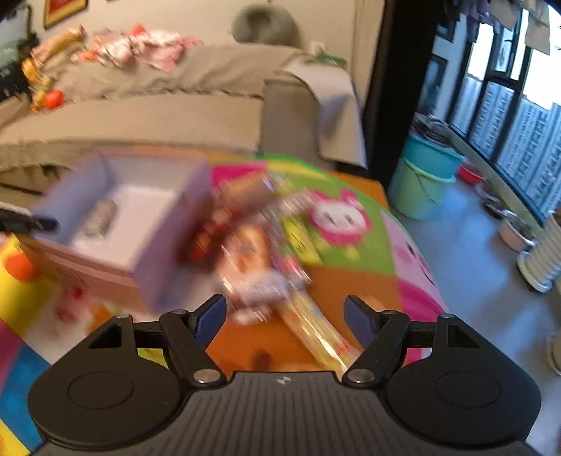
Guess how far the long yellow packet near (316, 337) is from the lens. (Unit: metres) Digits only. 0.208
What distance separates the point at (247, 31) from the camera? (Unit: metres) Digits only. 1.090
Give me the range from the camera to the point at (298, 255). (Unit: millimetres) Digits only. 284
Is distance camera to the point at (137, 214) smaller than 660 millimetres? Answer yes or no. yes
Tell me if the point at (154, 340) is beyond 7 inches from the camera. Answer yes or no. no
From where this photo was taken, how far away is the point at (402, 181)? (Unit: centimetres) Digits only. 132.1
